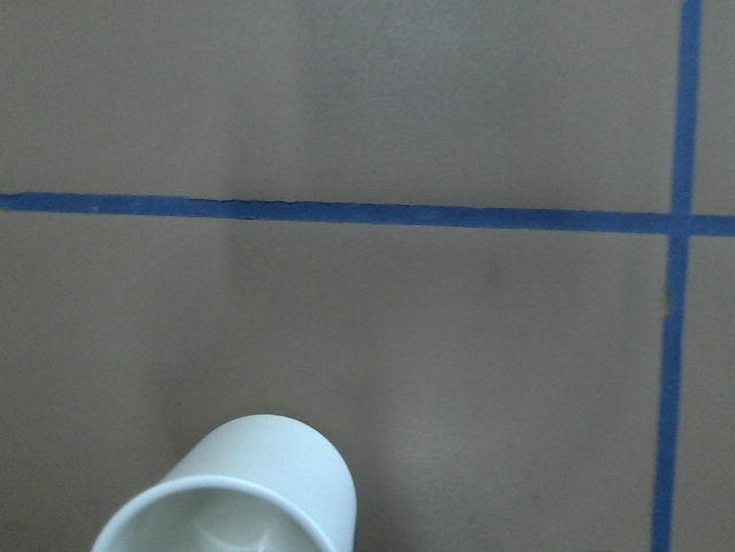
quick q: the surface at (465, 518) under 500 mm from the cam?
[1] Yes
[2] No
[1]

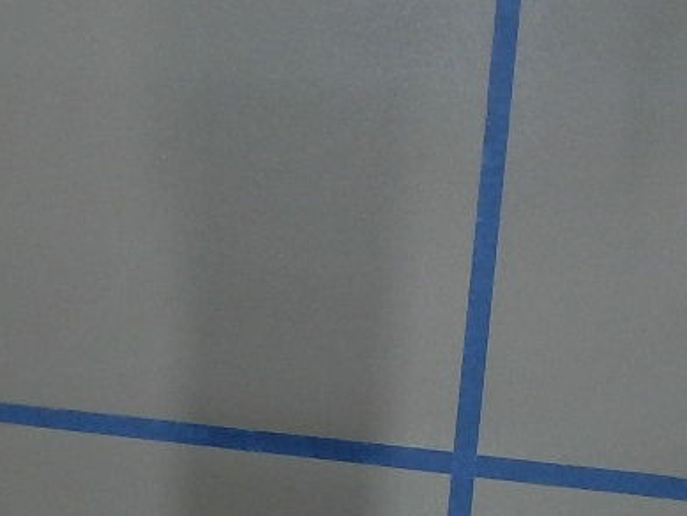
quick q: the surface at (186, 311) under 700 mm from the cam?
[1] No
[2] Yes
[2]

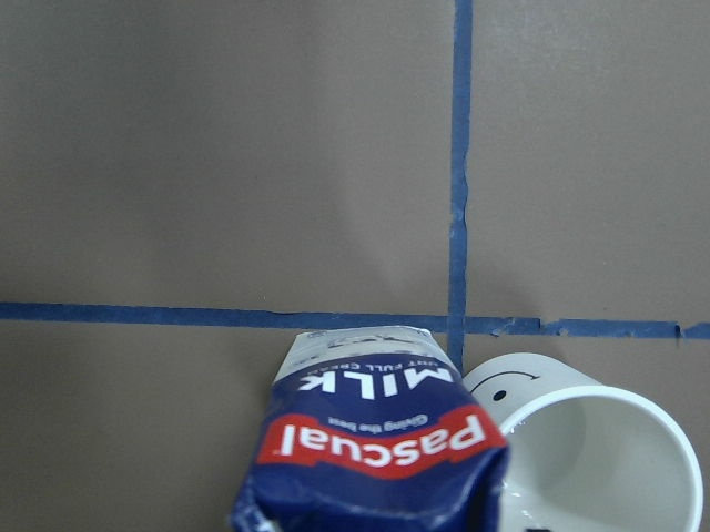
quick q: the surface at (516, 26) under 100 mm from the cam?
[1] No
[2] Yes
[1]

